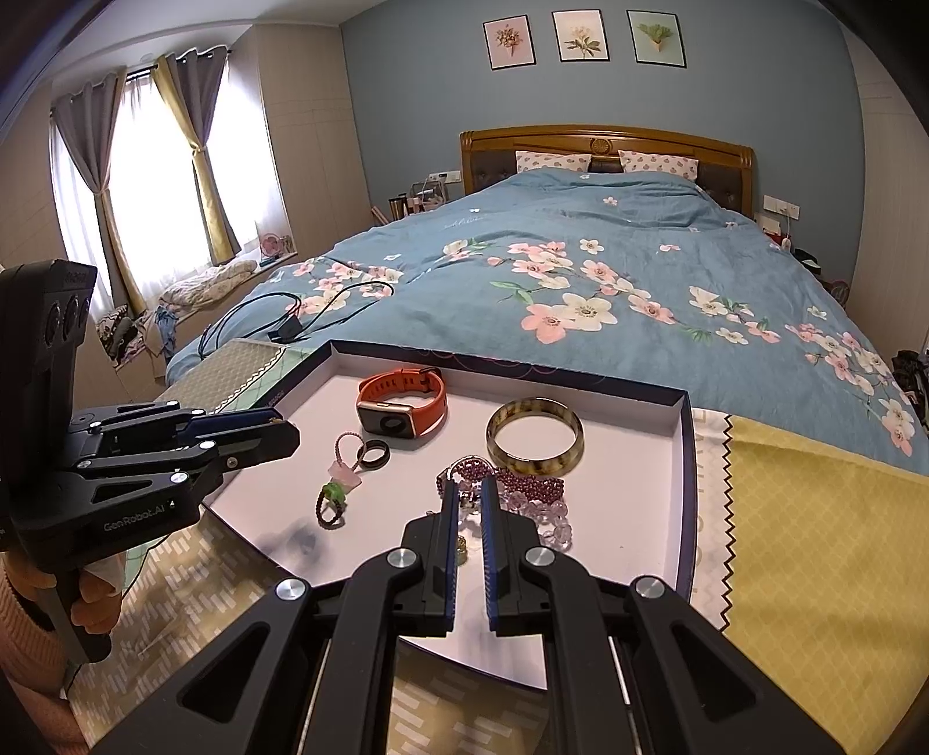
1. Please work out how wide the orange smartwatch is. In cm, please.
6.3
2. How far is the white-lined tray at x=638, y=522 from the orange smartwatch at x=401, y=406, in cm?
16.0
